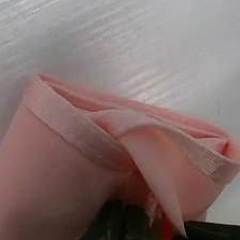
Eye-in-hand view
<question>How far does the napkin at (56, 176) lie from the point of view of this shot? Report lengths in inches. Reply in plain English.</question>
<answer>The napkin at (56, 176) sits about 4.9 inches away.</answer>
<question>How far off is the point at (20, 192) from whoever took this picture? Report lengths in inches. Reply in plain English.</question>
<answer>Roughly 5.0 inches from the viewpoint.</answer>
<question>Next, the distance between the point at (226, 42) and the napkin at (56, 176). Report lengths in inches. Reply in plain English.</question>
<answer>I'd say 3.3 inches.</answer>
